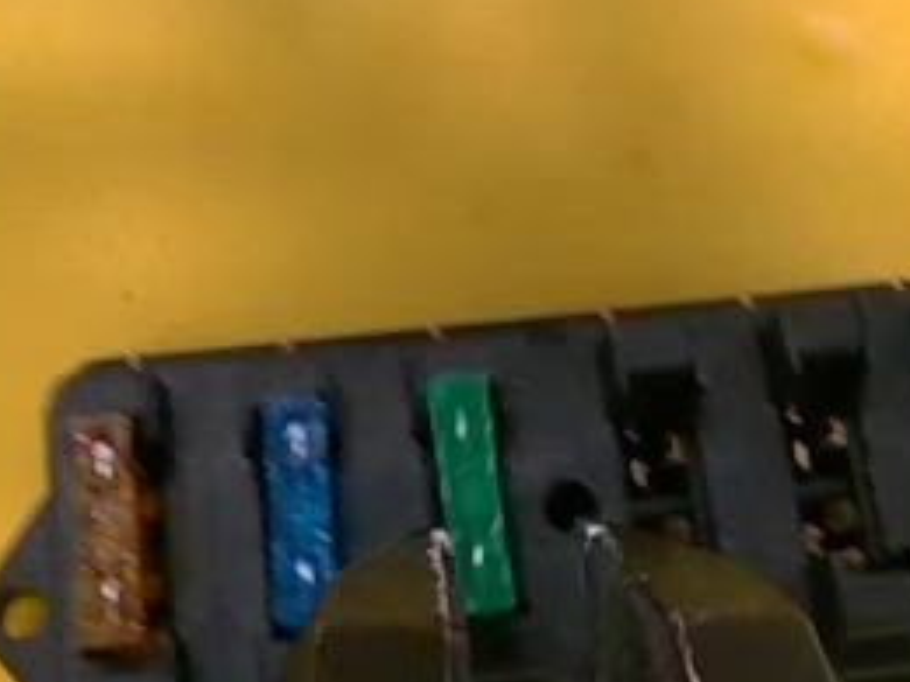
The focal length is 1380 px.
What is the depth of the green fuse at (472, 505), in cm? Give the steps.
True size ≈ 2.2 cm
Opposite edges: (456, 376), (486, 616)
Size in the image = √((486 − 456)² + (616 − 376)²) = 242 px
Depth = focal length × true size / size in the image = 1380 × 2.2 / 242 = 12.5 cm
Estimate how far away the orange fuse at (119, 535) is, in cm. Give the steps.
True size ≈ 2.2 cm
Opposite edges: (119, 414), (119, 659)
Size in the image = 659 − 414 = 245 px
Depth = focal length × true size / size in the image = 1380 × 2.2 / 245 = 12.4 cm
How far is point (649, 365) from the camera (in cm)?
12.4
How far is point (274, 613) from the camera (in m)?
0.12
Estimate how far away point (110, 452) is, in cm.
11.9
